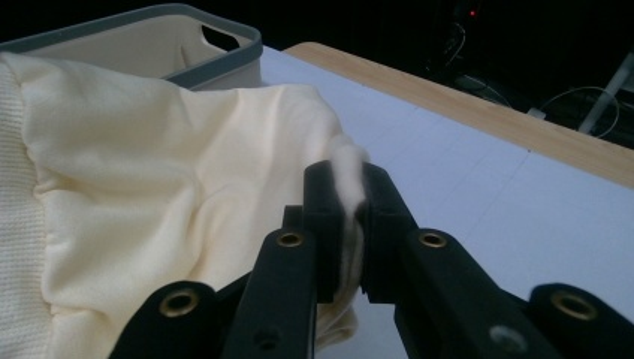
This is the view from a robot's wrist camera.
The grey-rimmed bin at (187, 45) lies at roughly 41 cm from the camera.
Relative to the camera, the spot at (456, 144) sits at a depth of 32 cm.
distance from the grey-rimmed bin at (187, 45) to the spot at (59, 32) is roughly 13 cm
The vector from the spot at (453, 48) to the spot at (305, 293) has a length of 186 cm.
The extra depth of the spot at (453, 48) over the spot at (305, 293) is 158 cm.
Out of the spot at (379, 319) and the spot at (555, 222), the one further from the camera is the spot at (555, 222).
